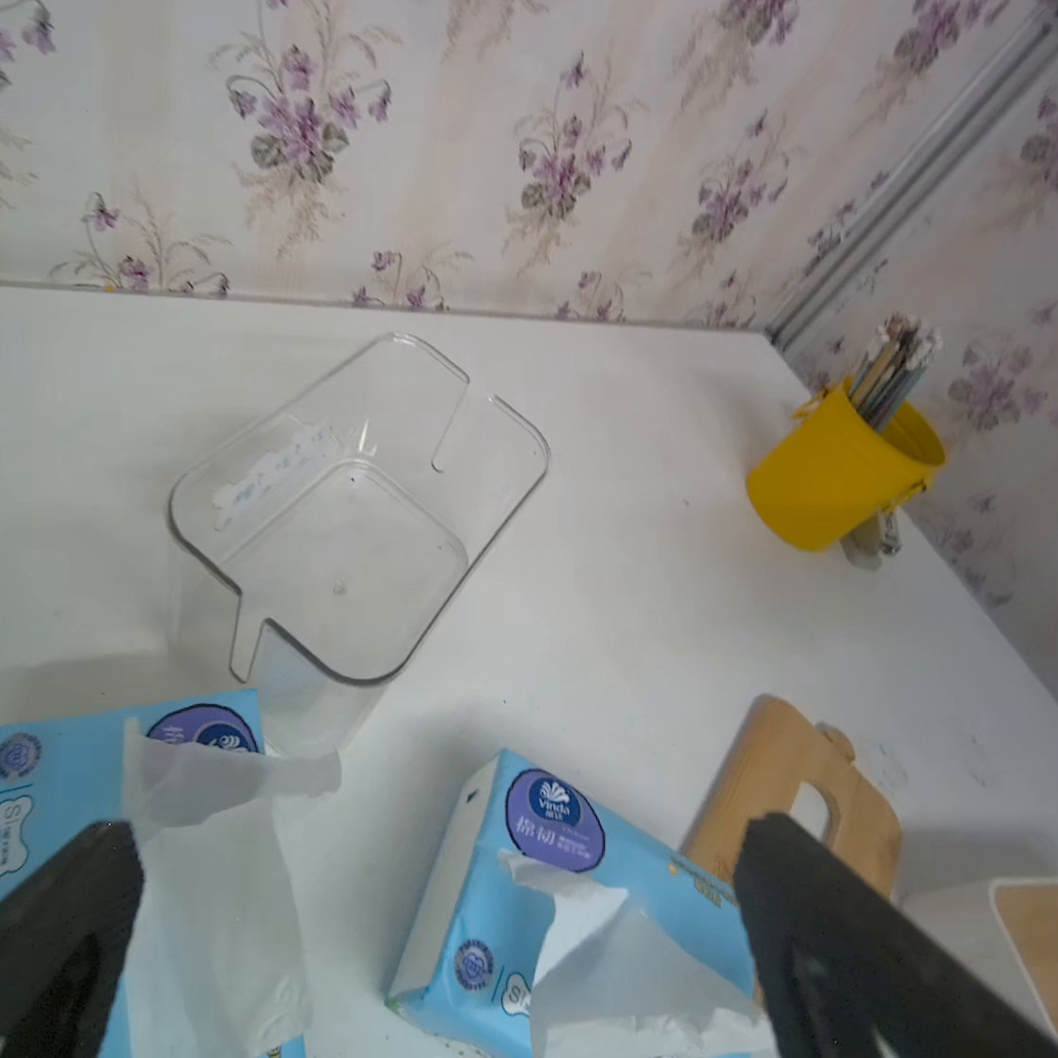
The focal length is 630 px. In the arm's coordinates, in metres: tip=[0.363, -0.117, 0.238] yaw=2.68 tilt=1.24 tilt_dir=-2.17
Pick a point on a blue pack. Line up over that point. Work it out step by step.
Blue pack: pixel (49, 767)
Where the gripper would land: (294, 959)
Offset right in the image ~ -0.084 m
Offset up in the image ~ 0.057 m
Image right, in the arm's axes = (cos(yaw), sin(yaw)) = (cos(2.68), sin(2.68)) = (-0.895, 0.445)
Image up, in the arm's axes = (-sin(yaw), cos(yaw)) = (-0.445, -0.895)
Move = offset right * image right + offset up * image up = -0.084 * (-0.895, 0.445) + 0.057 * (-0.445, -0.895) = (0.050, -0.088) m
Target = tip + move = (0.363, -0.117) + (0.050, -0.088) = (0.413, -0.205) m
Length of the move = sqrt(0.050**2 + (-0.088)**2) = 0.101 m
Already lined up (within 0.02 m)? 0.101 >= 0.02, so no
